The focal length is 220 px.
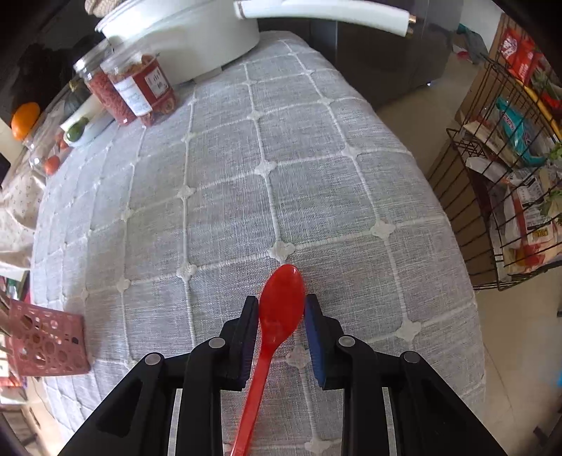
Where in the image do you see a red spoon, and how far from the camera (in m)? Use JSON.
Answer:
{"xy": [283, 298], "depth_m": 0.113}

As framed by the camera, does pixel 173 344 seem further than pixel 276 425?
Yes

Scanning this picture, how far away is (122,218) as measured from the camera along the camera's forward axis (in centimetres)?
17.1

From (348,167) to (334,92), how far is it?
10.4 centimetres

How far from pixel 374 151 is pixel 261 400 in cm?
20.3

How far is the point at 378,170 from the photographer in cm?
14.9

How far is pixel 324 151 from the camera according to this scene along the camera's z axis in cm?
16.0

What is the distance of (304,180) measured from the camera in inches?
6.08

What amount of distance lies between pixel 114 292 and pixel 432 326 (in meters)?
0.255

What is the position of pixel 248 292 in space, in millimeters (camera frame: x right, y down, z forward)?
(-22, 30, 137)

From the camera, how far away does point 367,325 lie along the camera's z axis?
12.0cm

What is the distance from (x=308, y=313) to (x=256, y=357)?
1.88 inches

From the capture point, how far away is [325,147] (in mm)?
161

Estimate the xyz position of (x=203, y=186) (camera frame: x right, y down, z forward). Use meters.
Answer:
(-0.066, -0.050, 0.166)

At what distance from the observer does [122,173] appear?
0.189 meters

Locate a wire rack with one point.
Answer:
[509,158]

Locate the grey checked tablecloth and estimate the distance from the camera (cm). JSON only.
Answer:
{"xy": [316, 175], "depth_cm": 15.4}

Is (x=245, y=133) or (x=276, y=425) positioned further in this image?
(x=245, y=133)

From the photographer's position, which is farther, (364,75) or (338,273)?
(364,75)

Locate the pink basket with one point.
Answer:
(46, 344)

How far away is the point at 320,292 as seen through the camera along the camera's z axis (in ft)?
0.429
